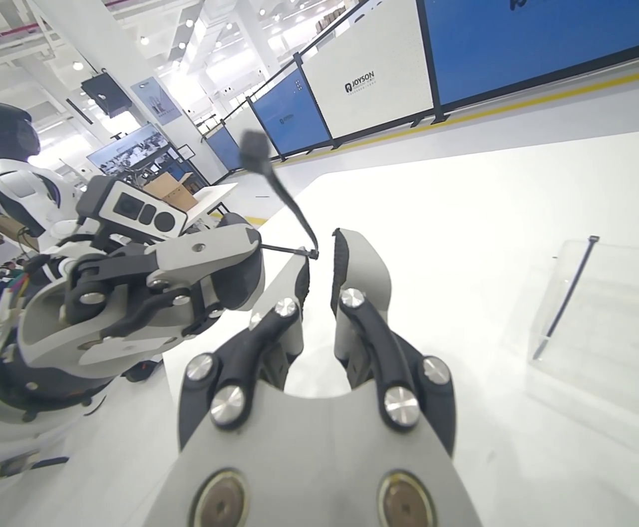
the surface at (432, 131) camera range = 2.153 metres.
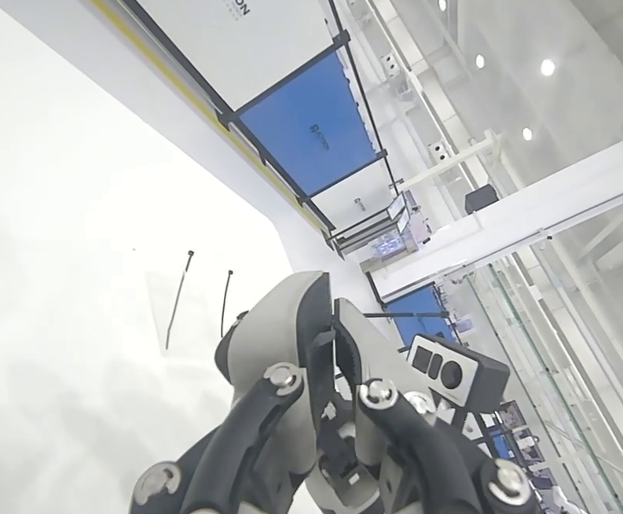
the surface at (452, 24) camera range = 4.217 metres.
